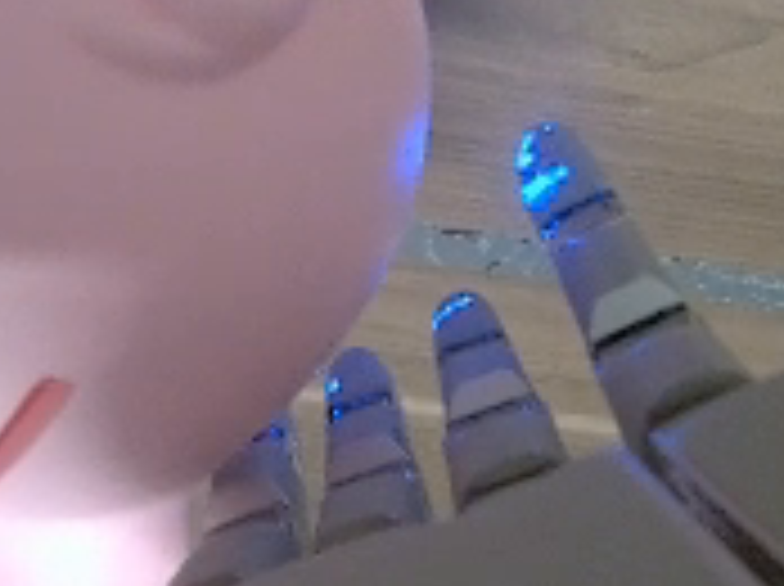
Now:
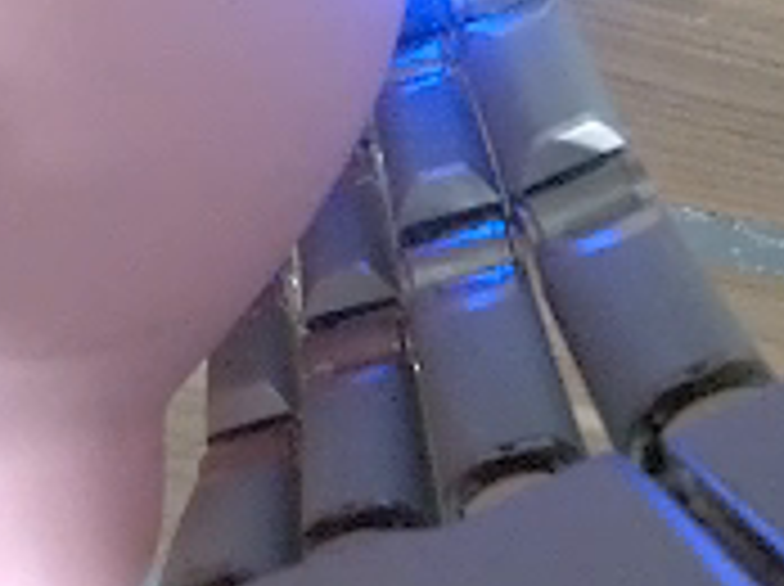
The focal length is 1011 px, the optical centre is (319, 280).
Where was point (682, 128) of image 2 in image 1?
[638, 194]
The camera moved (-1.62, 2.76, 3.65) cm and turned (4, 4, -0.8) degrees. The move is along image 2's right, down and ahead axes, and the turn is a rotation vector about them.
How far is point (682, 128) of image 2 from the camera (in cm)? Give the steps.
In image 1: (638, 194)
Lens distortion: small, but non-square pixels can throw off triangulation
Depth ≈ 20.9 cm
